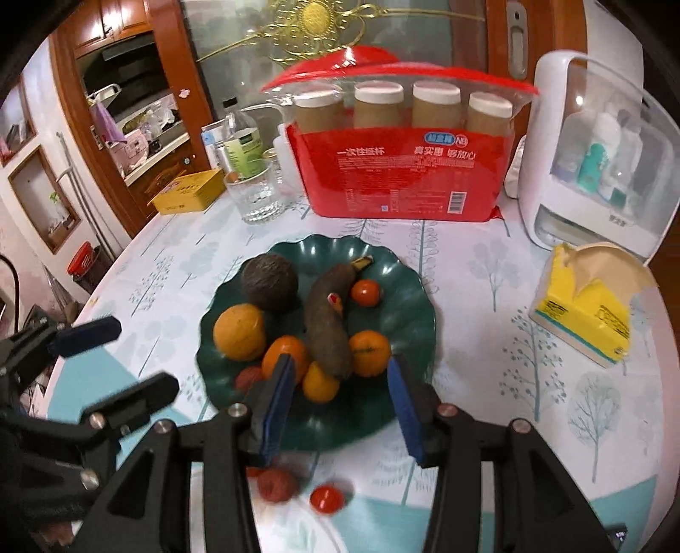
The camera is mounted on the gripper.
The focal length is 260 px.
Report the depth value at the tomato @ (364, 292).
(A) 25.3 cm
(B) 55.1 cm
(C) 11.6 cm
A
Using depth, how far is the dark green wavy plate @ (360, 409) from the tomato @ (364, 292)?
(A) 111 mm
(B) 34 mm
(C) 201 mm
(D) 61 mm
A
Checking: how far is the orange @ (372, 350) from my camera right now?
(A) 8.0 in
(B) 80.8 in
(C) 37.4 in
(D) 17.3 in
A
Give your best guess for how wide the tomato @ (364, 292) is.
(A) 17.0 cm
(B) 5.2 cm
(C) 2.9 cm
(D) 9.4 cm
C
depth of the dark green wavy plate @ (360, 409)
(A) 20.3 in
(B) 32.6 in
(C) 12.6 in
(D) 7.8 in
D
